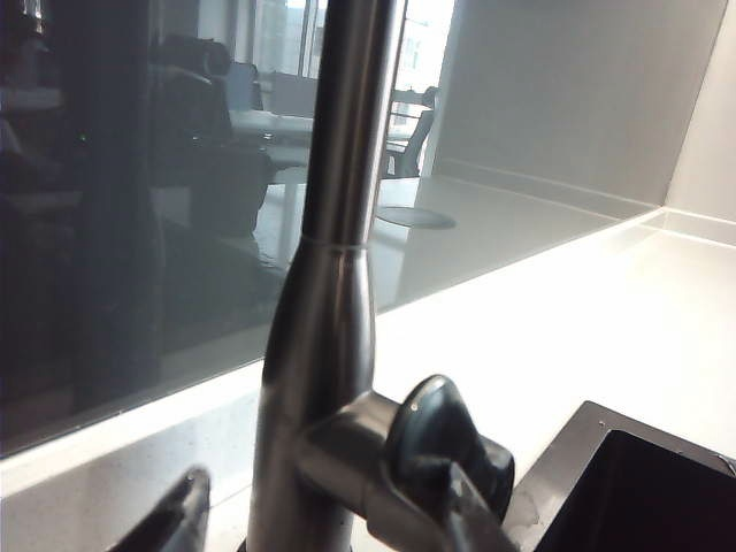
Question: Quick sanity check: is the tall steel faucet closer than 170 millimeters to the end effector tips?
Answer: yes

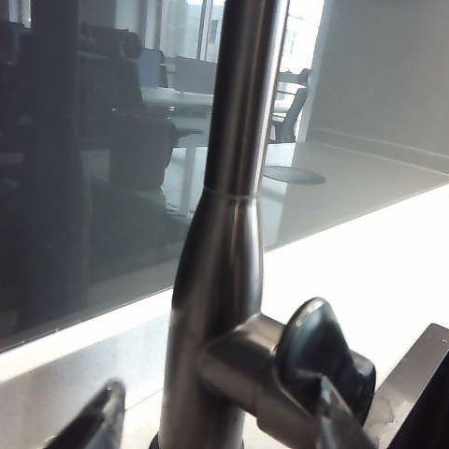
Question: Quick sanity check: is the tall steel faucet closer than 40 millimeters to the end effector tips?
Answer: no

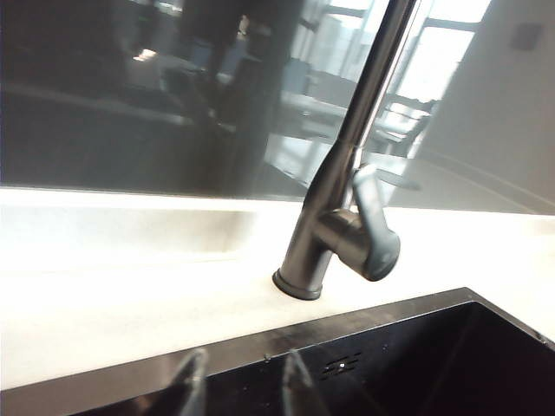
Question: Quick sanity check: is the faucet closer than 600 millimeters to the end effector tips?
Answer: yes

